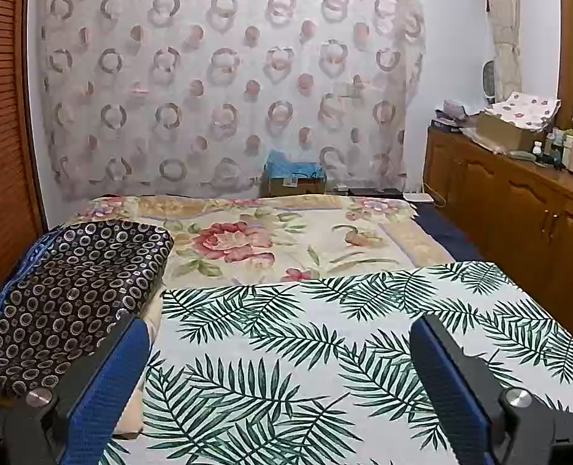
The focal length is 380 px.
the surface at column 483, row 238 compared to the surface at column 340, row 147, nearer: The surface at column 483, row 238
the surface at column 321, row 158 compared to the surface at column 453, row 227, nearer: The surface at column 453, row 227
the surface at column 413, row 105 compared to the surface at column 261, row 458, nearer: The surface at column 261, row 458
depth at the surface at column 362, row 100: 2.09 metres
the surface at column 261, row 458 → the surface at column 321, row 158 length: 2.05 metres
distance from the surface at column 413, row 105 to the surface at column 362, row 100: 0.34 metres
